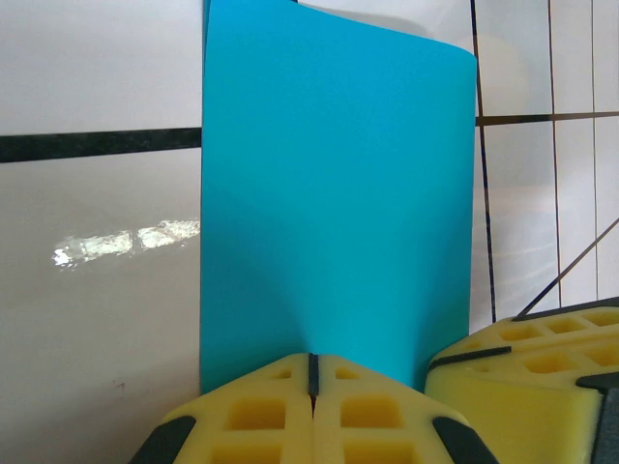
Query: Describe the move, relative to the hand, that would put the fingertips at the part-folded teal sheet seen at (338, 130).
Result: right by 7 millimetres; up by 52 millimetres; forward by 32 millimetres
